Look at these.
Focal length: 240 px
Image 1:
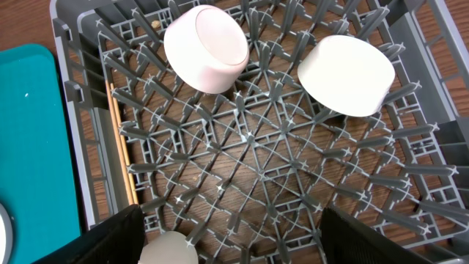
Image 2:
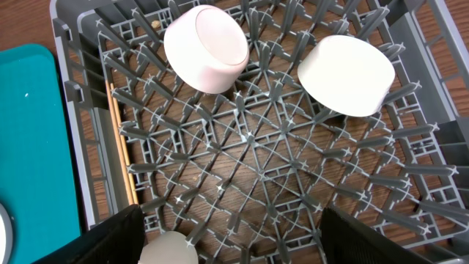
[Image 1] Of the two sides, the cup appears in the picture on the right.
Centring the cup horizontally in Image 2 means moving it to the left.
